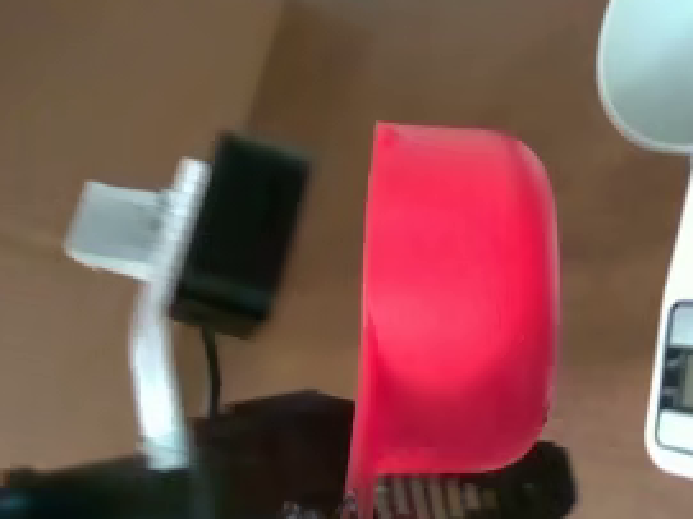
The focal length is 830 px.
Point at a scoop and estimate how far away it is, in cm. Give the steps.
Pixel: (461, 256)
Edge pixels: (363, 326), (555, 339)
Apparent span = √((555 - 363)² + (339 - 326)²) = 192 px
Real span ≈ 2.5 cm
Distance from the camera = focal length · real span / apparent span = 830 · 2.5 / 192 = 10.8 cm
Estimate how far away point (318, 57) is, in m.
0.858
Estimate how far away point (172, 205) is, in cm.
19.4
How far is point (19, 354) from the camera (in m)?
0.892
